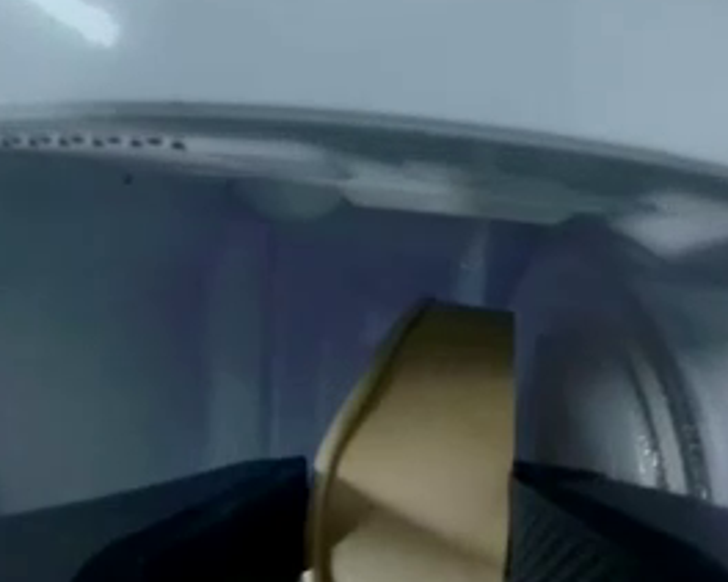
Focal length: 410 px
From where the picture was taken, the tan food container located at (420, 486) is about 94 mm away.
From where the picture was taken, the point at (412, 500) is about 93 mm away.
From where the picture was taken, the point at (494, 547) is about 86 mm away.
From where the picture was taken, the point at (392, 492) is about 94 mm away.
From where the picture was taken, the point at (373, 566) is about 86 mm away.
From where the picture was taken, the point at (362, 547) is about 88 mm away.
